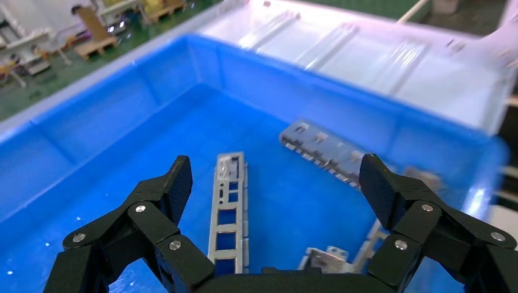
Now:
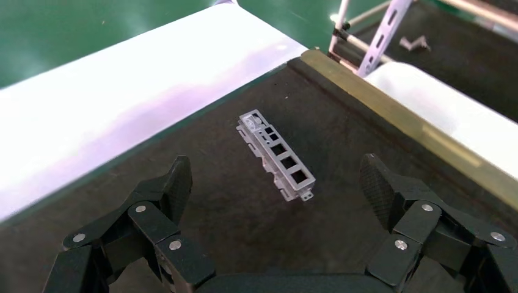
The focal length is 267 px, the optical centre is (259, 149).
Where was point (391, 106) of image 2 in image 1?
hidden
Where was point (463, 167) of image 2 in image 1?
out of view
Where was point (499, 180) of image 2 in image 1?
out of view
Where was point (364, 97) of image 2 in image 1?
hidden
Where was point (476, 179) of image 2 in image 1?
out of view
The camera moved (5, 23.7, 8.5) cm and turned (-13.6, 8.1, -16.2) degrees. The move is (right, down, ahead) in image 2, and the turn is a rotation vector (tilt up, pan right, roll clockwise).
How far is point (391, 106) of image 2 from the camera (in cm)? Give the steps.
Same point in image 1: hidden, so can't triangulate
Estimated depth: about 42.6 cm
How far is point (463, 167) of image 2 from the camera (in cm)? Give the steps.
Same point in image 1: out of view, so can't triangulate
Estimated depth: about 38.2 cm
